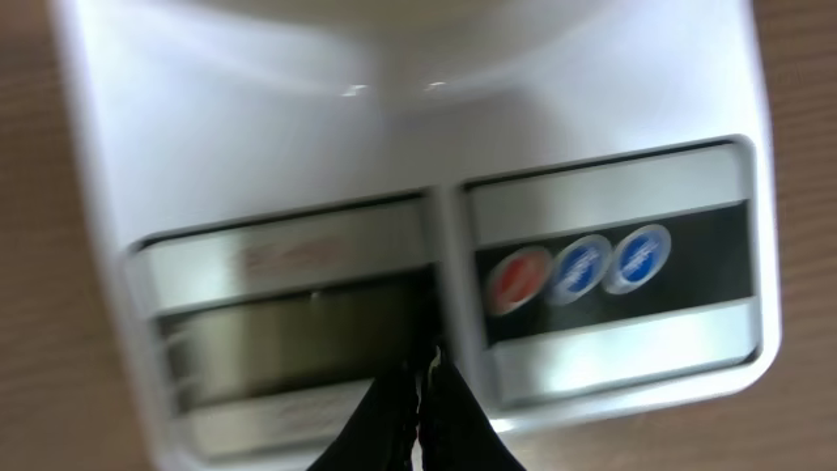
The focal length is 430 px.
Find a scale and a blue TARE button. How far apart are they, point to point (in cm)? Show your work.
Scale: pixel (353, 198), depth ≈ 9.5 cm
Blue TARE button: pixel (644, 250), depth ≈ 9.8 cm
Gap across the image ≈ 6.8 cm
Depth gap = 9.8 − 9.5 = 0.3 cm
Distance = √(gap across the image² + depth gap²) = √(6.8² + 0.3²) = 6.8 cm
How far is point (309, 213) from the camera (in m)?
0.095
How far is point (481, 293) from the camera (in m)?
0.097
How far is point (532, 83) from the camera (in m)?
0.098
